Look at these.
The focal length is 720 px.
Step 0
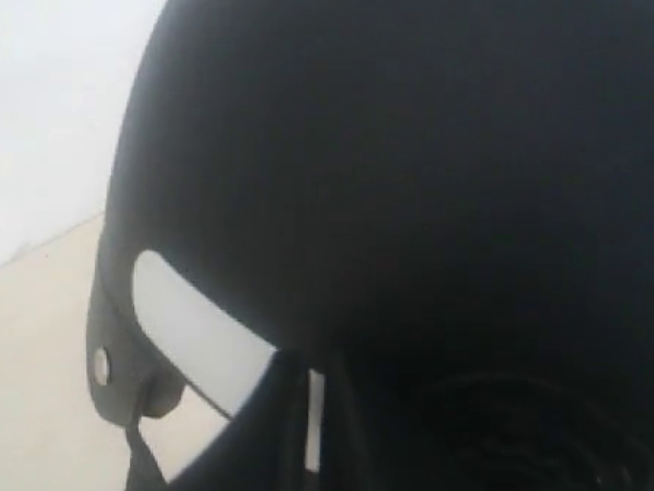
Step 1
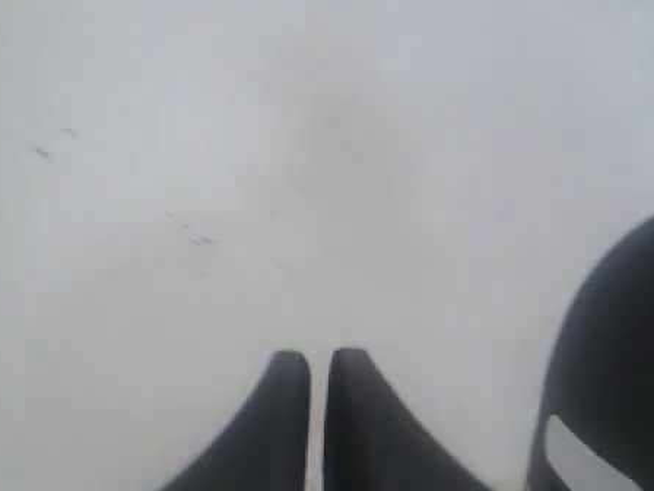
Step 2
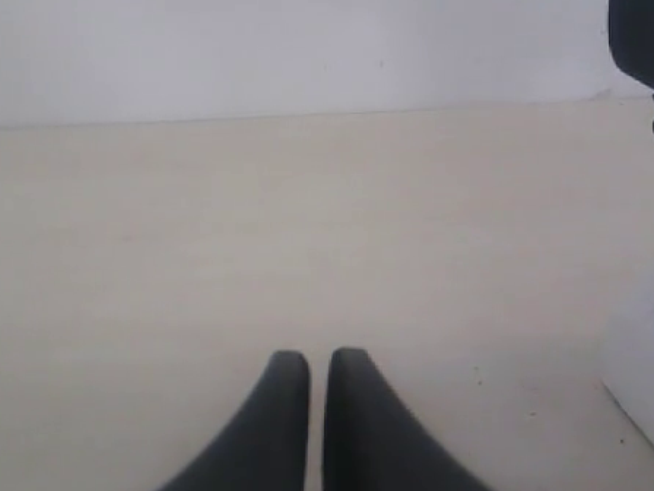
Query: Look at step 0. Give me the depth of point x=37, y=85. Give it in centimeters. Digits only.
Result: 62.8
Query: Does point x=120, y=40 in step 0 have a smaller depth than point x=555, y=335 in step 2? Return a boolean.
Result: False
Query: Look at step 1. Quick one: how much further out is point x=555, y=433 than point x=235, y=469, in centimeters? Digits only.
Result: 20.2
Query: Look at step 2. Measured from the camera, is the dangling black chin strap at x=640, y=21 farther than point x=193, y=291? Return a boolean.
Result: False
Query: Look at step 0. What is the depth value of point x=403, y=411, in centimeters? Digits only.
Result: 9.5
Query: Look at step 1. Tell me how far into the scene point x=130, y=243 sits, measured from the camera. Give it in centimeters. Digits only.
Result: 50.9
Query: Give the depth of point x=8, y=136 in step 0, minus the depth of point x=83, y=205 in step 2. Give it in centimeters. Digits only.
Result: 20.3
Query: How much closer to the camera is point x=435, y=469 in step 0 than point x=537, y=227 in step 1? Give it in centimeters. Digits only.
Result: 52.6
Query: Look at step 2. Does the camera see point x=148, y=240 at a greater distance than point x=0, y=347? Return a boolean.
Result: True
